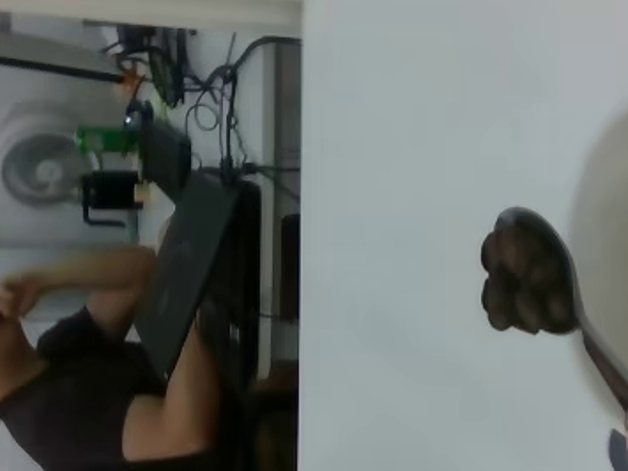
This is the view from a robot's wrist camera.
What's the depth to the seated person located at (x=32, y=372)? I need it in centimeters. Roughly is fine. 210
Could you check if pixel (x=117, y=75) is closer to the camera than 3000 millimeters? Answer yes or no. Yes
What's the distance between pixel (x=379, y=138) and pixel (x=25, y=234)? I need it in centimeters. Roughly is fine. 256
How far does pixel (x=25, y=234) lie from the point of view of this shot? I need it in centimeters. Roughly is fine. 309
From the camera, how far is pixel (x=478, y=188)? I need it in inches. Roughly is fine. 21
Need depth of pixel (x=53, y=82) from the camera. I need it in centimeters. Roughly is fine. 302
